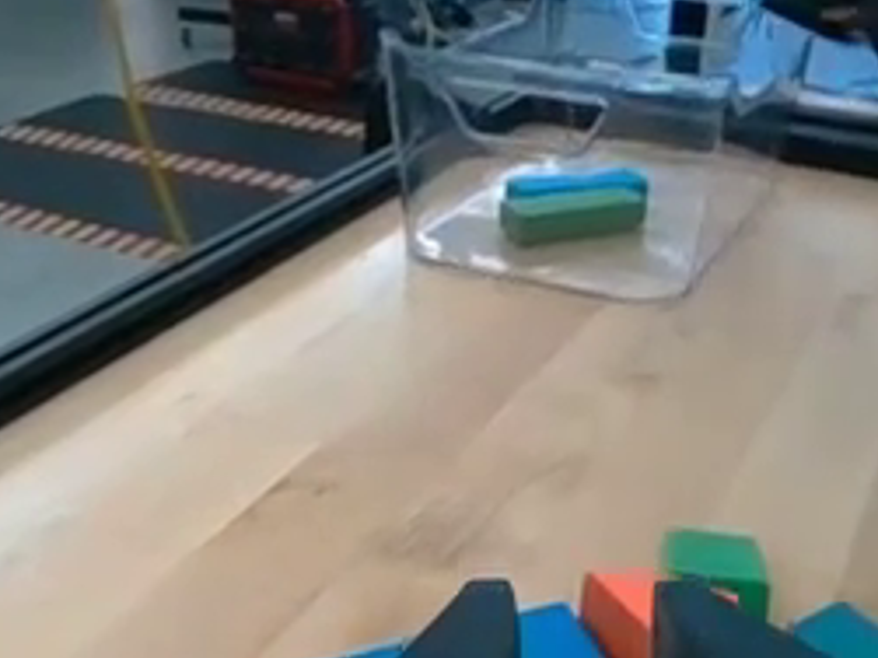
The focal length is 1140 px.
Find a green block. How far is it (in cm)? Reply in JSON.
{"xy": [571, 201], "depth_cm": 53.2}
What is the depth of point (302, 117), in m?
3.509
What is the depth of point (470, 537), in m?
0.372
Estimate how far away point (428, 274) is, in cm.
55.2
